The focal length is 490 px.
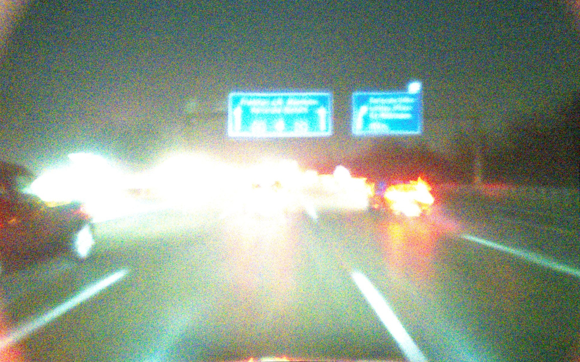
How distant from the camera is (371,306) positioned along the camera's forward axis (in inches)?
234

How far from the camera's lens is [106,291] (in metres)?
6.67

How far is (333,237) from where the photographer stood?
501 inches

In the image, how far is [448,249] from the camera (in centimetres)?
1081

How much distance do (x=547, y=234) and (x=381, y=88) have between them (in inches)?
1231

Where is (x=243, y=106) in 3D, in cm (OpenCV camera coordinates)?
(-461, -612, 4378)

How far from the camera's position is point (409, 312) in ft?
19.3

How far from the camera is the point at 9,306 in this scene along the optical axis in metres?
5.75

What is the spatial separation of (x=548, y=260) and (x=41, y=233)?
8.97m

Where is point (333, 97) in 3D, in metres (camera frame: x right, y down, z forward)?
(3.51, -6.93, 43.76)

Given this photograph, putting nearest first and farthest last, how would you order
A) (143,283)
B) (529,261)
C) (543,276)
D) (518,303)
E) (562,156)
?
(518,303)
(143,283)
(543,276)
(529,261)
(562,156)

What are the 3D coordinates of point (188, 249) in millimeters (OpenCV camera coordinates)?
(-2245, 1429, 10300)

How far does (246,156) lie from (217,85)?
21.3ft

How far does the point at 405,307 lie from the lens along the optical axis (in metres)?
5.95

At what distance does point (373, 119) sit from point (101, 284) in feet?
128

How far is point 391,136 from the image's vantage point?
1729 inches

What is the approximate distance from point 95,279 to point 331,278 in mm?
3580

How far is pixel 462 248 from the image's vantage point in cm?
1122

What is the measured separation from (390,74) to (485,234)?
1250 inches

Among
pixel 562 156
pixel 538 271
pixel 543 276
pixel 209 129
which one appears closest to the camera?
pixel 543 276

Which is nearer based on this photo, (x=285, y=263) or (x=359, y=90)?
(x=285, y=263)

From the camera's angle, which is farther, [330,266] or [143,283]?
[330,266]

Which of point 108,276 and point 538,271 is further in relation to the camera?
point 538,271
